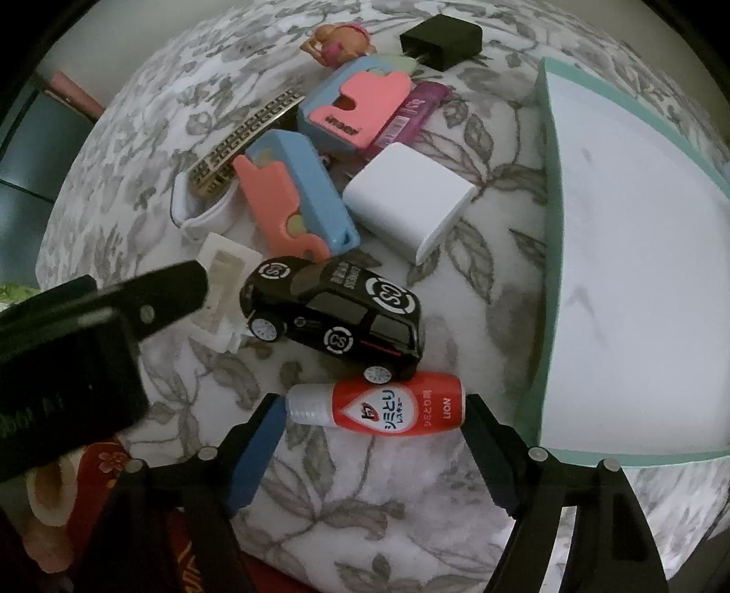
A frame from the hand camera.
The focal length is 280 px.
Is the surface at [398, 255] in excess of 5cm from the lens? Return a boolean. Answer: True
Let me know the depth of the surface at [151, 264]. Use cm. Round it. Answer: 15cm
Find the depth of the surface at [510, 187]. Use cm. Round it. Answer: 12cm
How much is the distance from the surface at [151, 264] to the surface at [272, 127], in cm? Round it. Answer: 13cm
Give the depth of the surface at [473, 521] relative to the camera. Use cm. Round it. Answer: 10cm
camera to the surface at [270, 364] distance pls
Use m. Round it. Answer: 0.13m
